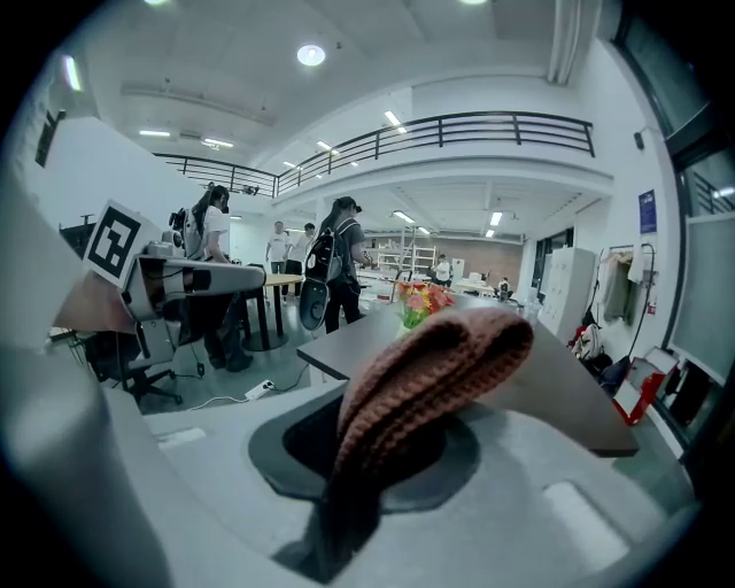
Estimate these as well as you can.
For point (436, 304) versus point (261, 293), the deeper object is point (261, 293).
The distance separating point (261, 293) and point (436, 304) is roughly 1743 mm.
The distance from the camera to point (430, 302) is 359 mm.
